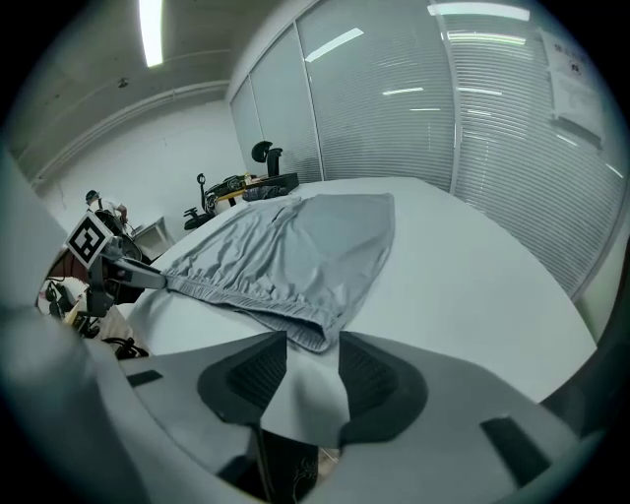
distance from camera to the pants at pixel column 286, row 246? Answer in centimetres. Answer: 26.4 centimeters.
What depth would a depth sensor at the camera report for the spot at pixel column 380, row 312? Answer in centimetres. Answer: Around 13.6 centimeters.
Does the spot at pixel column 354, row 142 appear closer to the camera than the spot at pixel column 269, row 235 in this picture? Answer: No
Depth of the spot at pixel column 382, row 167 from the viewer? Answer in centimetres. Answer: It's roughly 89.7 centimeters from the lens.
